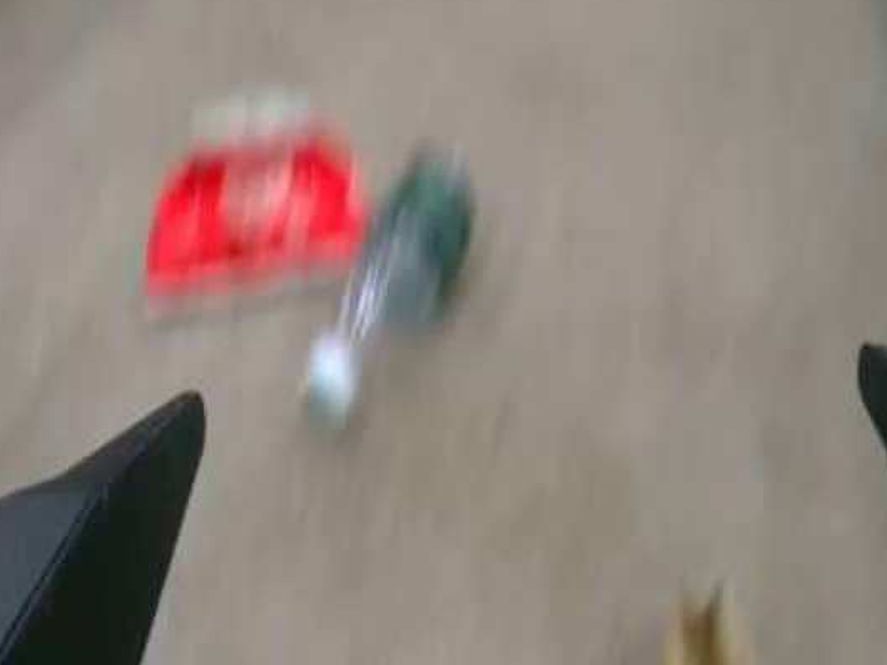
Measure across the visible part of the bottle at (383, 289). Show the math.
Actual span ~ 5.8 cm
Edge pixels: (352, 274), (437, 315)
Span in pixels = sqrt((437 - 352)**2 + (315 - 274)**2) = 94 px
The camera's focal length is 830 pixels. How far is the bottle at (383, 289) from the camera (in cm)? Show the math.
Distance from the camera = focal length * actual span / span in pixels = 830 * 5.8 / 94 = 51.2 cm
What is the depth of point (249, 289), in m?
0.588
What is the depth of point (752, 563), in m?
0.424
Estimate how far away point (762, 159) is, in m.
0.646
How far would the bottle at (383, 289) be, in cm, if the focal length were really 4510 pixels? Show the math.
Distance from the camera = focal length * actual span / span in pixels = 4510 * 5.8 / 94 = 278.3 cm
